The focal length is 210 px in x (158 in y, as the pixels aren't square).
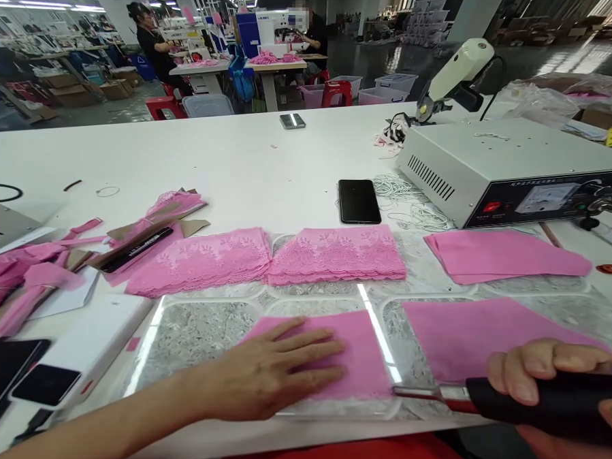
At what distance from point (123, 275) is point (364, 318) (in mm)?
390

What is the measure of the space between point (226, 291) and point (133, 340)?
0.440ft

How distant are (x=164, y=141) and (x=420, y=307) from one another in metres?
1.463

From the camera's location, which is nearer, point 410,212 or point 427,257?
point 427,257

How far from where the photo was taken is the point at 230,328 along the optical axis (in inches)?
10.58

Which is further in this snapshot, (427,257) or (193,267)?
(427,257)

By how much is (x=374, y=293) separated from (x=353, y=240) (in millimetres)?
106

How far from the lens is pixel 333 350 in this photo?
23.0cm

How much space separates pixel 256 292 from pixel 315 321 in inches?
3.83

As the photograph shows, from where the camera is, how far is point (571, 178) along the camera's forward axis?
0.342 meters

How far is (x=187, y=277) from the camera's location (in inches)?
12.13

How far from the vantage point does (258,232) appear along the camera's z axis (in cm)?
36.5

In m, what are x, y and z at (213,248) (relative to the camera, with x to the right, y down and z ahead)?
(-0.148, 0.042, 0.339)

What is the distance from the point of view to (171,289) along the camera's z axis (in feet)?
1.001

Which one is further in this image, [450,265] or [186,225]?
[186,225]

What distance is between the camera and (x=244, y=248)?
337 millimetres

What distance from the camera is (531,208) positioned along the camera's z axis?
0.367 meters

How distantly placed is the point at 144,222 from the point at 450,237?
21.35 inches

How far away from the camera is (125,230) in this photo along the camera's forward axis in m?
0.375

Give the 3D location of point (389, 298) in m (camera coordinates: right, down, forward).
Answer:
(0.116, 0.126, 0.296)

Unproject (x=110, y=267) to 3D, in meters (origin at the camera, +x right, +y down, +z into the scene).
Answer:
(-0.323, 0.083, 0.346)
